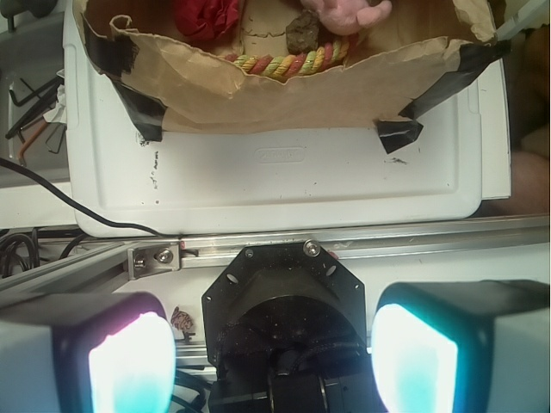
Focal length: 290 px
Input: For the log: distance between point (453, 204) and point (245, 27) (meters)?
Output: 0.278 metres
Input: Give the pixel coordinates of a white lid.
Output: (284, 184)
